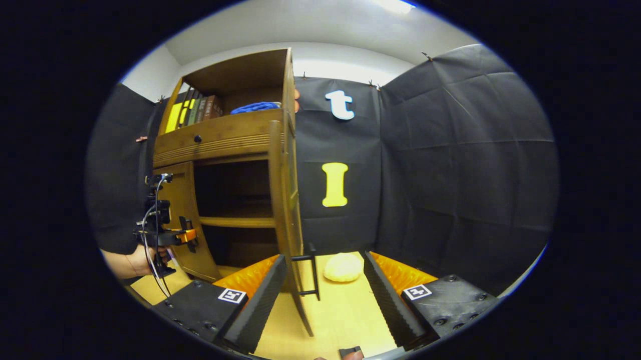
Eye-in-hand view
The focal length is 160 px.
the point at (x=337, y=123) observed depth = 105.0 centimetres.
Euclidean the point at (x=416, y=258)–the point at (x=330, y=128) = 113.6 centimetres.
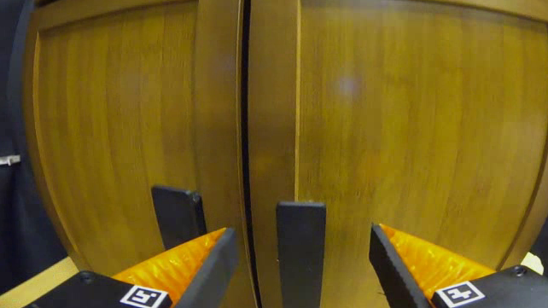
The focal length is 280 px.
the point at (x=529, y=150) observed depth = 15.2 centimetres.
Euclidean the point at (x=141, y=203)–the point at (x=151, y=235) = 4.0 centimetres.
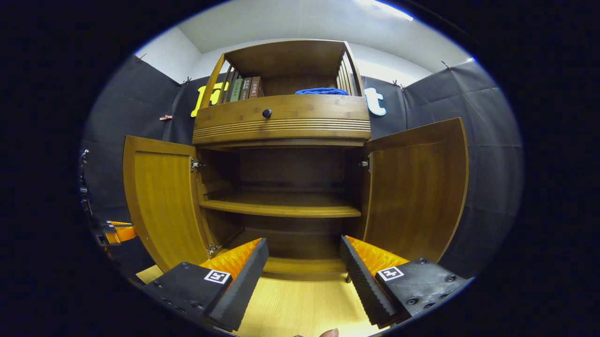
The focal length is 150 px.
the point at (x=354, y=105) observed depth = 37.9 centimetres.
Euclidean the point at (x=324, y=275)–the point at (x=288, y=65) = 121.4 centimetres.
